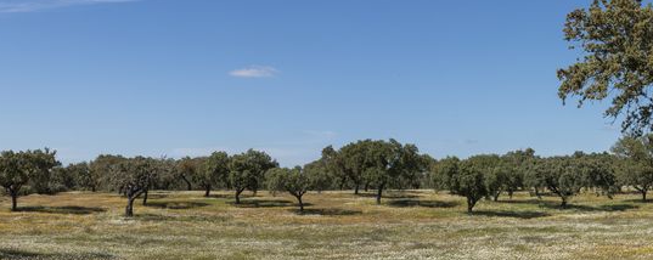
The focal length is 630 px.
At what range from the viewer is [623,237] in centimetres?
5208

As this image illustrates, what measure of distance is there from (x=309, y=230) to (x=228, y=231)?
9.60 meters

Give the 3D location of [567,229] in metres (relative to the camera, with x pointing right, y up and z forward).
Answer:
(25.28, -10.42, 65.54)

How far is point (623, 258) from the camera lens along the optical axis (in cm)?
3757

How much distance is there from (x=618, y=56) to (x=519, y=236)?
36631mm

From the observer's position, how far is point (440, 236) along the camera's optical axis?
6413cm

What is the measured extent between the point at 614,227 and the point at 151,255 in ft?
150

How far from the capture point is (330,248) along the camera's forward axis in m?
53.6

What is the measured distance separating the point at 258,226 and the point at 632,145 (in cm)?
4769

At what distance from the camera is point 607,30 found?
2705cm

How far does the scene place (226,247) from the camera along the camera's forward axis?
177 ft

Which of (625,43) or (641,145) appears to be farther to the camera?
(641,145)

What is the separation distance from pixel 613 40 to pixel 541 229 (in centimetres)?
4452

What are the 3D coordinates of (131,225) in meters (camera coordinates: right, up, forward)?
(-23.93, -11.77, 77.27)

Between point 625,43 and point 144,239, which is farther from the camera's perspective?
point 144,239

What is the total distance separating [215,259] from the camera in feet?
145

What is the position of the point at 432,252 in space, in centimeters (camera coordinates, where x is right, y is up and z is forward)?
(806, -932, 4761)

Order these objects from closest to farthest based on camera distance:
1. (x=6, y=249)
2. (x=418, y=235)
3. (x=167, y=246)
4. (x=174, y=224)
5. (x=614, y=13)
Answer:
1. (x=614, y=13)
2. (x=6, y=249)
3. (x=167, y=246)
4. (x=418, y=235)
5. (x=174, y=224)

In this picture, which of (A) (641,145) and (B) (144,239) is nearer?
(B) (144,239)

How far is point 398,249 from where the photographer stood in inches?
2007

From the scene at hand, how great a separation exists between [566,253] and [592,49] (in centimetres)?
1947

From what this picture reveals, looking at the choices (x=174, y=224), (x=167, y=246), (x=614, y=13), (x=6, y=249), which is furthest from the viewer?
(x=174, y=224)

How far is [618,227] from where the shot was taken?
63.2 metres
